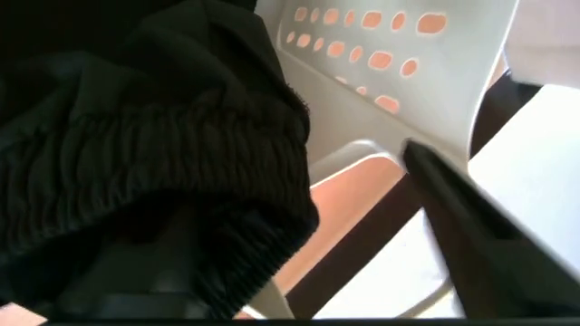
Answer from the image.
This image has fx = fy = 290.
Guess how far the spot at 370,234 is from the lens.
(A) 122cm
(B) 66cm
(B)

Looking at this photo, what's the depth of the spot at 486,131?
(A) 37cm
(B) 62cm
(B)

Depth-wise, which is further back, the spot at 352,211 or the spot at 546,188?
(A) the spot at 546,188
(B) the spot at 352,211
(B)

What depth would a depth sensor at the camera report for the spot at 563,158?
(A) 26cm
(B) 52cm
(B)

